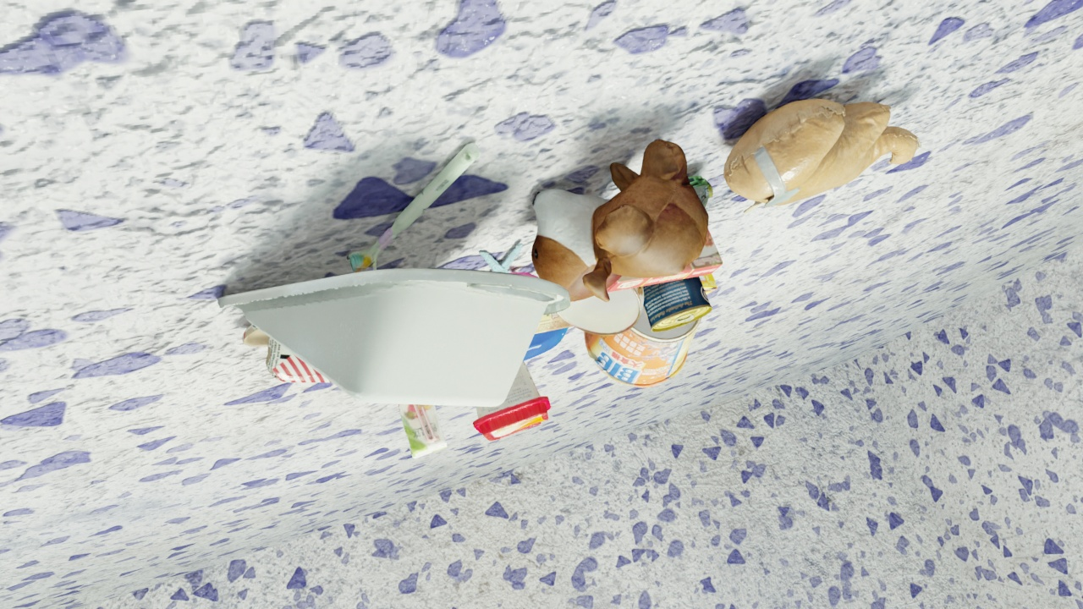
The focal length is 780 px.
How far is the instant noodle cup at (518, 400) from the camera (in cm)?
116.5
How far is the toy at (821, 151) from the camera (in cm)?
75.6
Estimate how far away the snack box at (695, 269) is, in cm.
85.8
